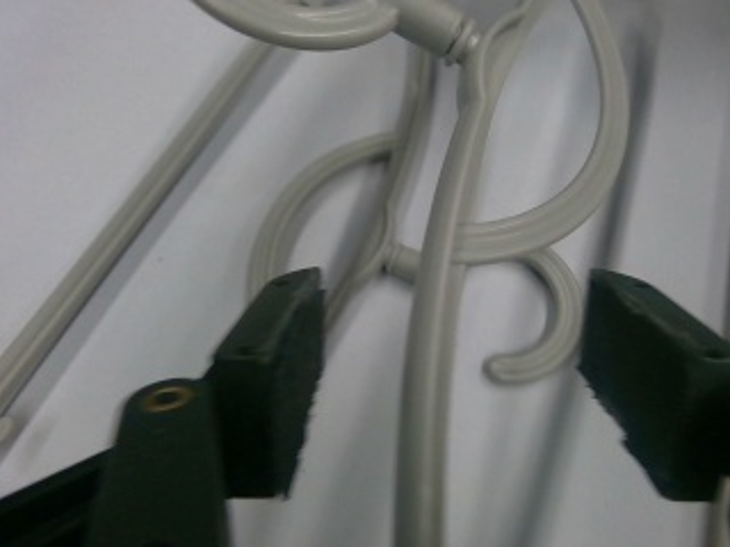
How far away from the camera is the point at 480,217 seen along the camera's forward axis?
22.0 centimetres

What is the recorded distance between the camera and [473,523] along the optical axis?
169 millimetres

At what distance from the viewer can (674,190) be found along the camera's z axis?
22.4 centimetres

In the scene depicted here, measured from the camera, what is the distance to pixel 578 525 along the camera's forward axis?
0.17 m

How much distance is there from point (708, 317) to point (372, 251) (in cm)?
14.5

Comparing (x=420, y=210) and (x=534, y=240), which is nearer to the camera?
(x=534, y=240)

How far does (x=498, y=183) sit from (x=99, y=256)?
17.7cm

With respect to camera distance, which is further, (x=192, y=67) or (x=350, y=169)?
(x=192, y=67)

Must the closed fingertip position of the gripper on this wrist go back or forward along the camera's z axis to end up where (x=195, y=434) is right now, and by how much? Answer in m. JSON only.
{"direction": "back", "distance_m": 0.050}

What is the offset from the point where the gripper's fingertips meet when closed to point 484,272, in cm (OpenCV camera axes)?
(3.1, -0.8, 9.7)

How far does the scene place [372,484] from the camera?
0.18m

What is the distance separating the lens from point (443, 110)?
24.7cm

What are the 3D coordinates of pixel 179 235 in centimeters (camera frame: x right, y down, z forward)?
(-7.9, -1.6, 22.1)

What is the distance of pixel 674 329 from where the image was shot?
0.246 ft

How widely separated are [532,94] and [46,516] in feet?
0.84

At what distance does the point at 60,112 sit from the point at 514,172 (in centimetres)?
22.1

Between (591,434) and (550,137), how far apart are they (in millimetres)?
141

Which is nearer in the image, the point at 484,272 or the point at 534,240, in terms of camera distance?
the point at 534,240

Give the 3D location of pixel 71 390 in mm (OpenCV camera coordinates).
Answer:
(-109, 44, 195)

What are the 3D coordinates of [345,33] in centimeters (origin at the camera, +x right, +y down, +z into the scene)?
(-0.5, -6.4, 13.2)

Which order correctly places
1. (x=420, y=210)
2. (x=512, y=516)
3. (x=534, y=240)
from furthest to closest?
1. (x=420, y=210)
2. (x=512, y=516)
3. (x=534, y=240)

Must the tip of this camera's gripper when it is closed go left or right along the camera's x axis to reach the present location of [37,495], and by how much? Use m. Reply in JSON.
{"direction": "left", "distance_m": 0.061}

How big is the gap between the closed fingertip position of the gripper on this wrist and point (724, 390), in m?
0.06

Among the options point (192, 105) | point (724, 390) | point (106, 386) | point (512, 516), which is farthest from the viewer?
point (192, 105)

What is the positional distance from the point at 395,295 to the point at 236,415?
0.14 m

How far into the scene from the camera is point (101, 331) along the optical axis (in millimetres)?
204

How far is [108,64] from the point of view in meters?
0.27
